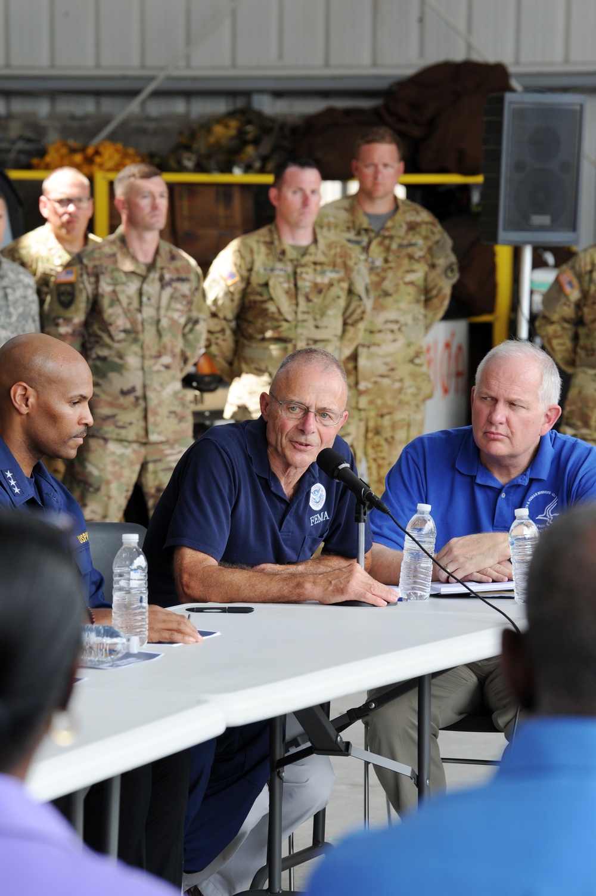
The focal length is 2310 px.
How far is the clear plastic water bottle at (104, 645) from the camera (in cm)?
402.7
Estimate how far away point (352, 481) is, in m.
4.91
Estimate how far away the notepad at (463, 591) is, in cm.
540.2
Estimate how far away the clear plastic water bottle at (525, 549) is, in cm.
551.2
